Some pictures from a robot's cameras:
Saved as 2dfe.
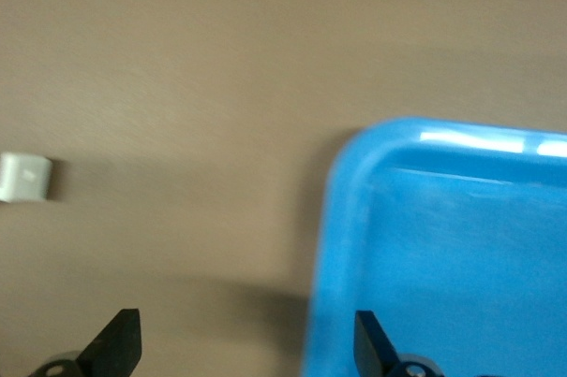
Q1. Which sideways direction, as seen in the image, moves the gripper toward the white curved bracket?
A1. Left

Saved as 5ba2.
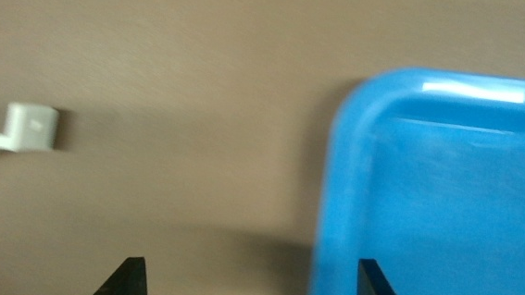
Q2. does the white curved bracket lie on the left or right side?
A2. Left

